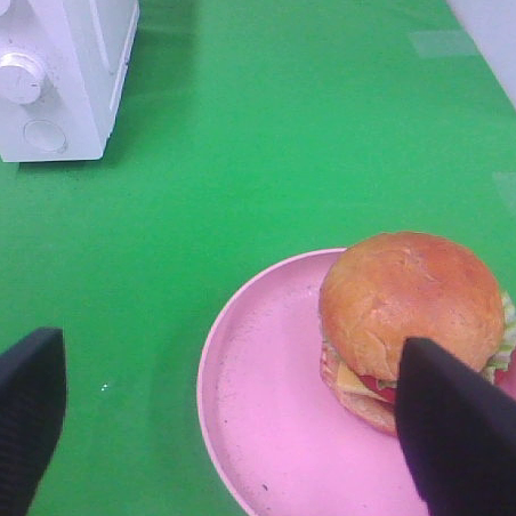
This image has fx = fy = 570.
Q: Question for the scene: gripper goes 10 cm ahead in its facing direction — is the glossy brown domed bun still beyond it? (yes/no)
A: yes
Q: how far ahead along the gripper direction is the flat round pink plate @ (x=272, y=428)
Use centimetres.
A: 18.5
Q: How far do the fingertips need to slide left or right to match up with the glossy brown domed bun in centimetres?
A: 9.5 right
